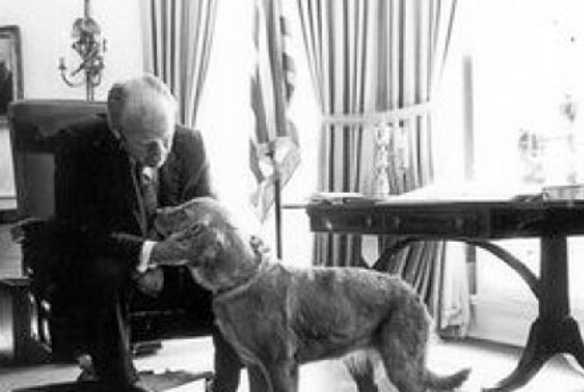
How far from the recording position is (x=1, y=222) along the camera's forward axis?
11.9ft

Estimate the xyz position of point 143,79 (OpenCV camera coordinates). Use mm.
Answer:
(-445, -350, 2081)

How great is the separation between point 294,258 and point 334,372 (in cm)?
91

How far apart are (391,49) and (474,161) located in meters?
0.76

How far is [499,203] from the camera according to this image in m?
2.63

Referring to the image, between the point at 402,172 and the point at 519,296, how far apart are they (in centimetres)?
88

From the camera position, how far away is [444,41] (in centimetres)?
394

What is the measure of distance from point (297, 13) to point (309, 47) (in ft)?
0.69

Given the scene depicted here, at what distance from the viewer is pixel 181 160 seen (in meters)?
2.31

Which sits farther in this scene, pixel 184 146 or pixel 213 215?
pixel 184 146

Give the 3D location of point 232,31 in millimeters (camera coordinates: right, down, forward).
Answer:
(-357, -975, 4191)

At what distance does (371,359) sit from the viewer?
89.4 inches

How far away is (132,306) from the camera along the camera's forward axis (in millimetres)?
2198

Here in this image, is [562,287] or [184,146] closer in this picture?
[184,146]

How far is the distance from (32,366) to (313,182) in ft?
5.99

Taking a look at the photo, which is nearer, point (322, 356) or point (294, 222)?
point (322, 356)

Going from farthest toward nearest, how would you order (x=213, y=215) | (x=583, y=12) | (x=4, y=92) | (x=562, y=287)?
(x=4, y=92) > (x=583, y=12) > (x=562, y=287) > (x=213, y=215)

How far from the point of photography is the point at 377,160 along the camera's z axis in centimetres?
390

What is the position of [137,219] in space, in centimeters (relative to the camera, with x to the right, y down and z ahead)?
(-48, 7, 213)

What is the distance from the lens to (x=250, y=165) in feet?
13.2

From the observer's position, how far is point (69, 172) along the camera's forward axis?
2.19m

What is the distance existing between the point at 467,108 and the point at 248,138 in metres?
1.23

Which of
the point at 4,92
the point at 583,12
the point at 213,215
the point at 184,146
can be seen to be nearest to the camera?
the point at 213,215
